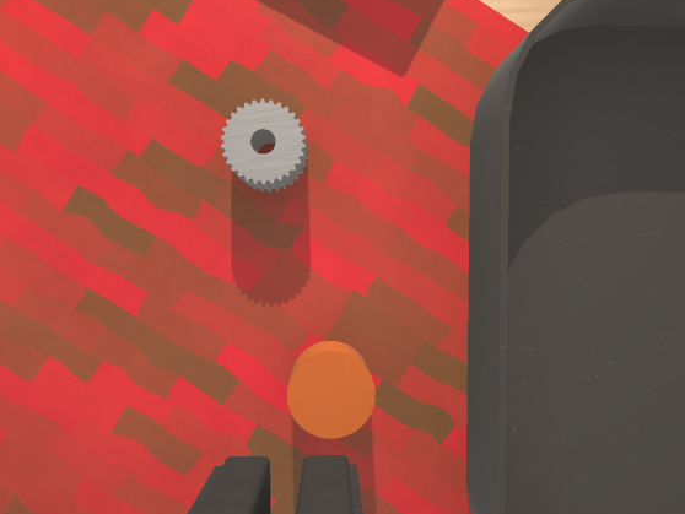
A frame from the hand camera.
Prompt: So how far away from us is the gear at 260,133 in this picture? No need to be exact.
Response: 18cm

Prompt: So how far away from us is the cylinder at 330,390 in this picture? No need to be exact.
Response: 17cm

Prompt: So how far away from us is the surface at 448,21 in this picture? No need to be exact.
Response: 20cm

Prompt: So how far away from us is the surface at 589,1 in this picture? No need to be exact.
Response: 18cm

